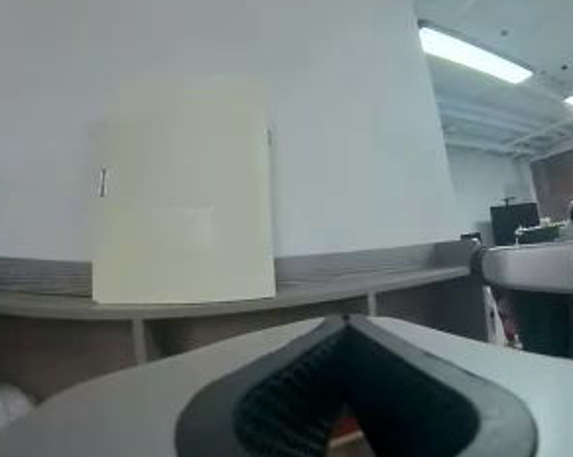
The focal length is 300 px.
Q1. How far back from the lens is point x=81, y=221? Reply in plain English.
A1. Close to 1.5 feet.

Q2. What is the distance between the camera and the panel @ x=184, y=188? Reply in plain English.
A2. Somewhere near 1.3 feet.

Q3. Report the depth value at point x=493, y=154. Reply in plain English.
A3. Point x=493, y=154 sits about 13.8 feet away.

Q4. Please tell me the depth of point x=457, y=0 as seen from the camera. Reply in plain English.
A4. Maybe 4.7 feet.

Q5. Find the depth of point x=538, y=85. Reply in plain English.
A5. Its depth is about 7.1 feet.

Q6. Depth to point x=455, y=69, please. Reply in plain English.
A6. Maybe 7.4 feet.

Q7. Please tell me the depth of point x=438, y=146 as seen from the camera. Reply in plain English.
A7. Close to 2.2 feet.

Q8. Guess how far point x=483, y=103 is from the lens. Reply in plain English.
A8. It's 9.3 feet away.

